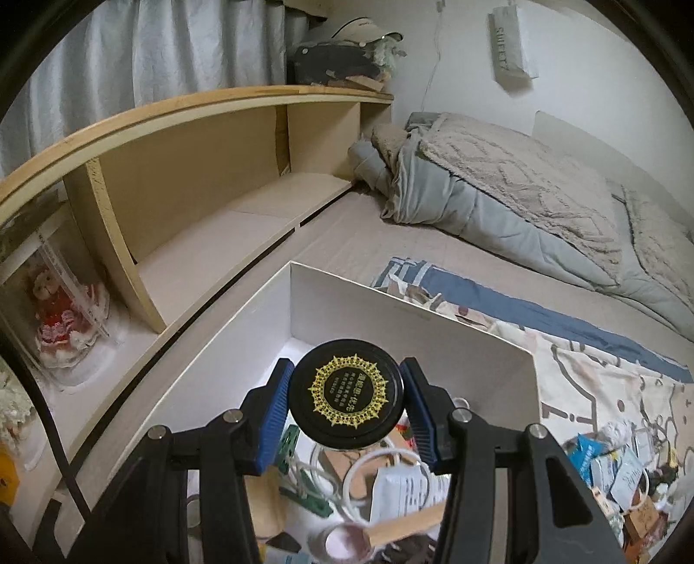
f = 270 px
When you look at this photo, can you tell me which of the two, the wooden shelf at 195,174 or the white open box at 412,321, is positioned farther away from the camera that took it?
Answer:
the wooden shelf
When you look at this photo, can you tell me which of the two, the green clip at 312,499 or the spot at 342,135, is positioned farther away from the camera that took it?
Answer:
the spot at 342,135
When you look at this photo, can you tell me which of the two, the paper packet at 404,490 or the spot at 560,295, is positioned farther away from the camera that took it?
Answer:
the spot at 560,295
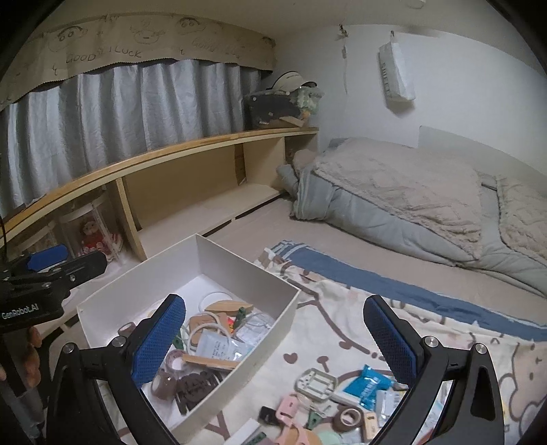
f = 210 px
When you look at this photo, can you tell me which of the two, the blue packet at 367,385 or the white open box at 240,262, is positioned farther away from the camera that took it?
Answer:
the white open box
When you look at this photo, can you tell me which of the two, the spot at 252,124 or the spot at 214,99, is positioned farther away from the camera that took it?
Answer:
the spot at 252,124
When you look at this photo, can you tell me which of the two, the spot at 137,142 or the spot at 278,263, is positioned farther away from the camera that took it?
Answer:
the spot at 137,142
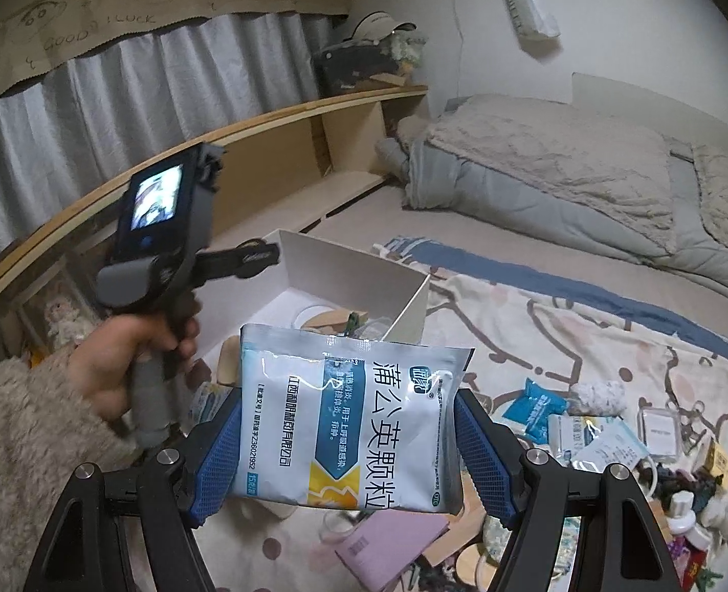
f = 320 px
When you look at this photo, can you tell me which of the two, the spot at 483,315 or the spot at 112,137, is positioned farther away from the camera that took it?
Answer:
the spot at 112,137
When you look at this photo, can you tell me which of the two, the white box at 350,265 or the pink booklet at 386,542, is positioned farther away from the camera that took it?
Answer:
the white box
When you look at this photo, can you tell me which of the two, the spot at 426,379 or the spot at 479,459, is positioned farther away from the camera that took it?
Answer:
the spot at 426,379
